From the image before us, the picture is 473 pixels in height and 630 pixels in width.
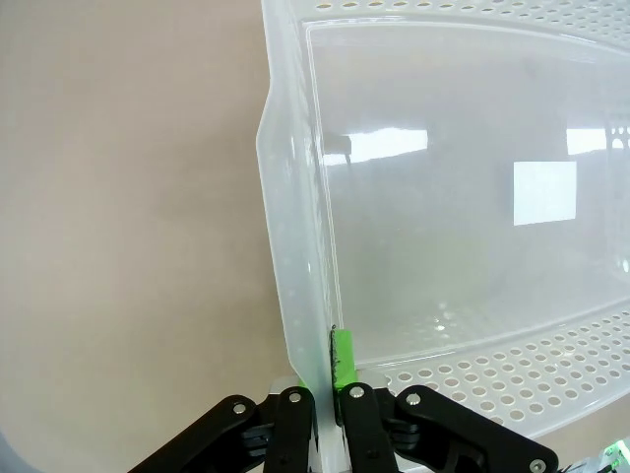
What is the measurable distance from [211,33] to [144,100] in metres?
0.055

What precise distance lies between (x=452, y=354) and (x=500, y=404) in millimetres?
49

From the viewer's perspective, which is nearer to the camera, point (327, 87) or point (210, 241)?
point (327, 87)

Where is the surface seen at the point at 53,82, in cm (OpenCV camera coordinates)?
(-17.7, -10.8, 17.8)

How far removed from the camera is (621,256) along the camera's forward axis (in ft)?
0.639

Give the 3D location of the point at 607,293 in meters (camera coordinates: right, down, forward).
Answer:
(0.220, 0.039, 0.201)

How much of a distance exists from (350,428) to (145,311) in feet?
0.582

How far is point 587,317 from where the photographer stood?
19.9cm

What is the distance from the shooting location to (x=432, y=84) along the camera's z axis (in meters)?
0.167

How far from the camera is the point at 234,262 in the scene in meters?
0.203

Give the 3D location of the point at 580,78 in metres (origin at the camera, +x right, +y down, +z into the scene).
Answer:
(0.168, -0.103, 0.163)

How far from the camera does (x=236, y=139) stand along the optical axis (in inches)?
7.29

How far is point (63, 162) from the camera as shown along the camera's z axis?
192 mm

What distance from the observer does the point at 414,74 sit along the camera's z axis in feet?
0.546

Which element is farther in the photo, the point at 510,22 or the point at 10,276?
the point at 10,276

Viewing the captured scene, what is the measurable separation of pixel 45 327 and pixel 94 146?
0.158 m

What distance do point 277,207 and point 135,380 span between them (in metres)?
0.216

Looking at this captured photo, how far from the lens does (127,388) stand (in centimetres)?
23.4

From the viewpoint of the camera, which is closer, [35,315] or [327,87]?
[327,87]

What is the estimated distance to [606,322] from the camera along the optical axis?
0.187 m

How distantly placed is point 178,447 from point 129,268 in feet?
0.527
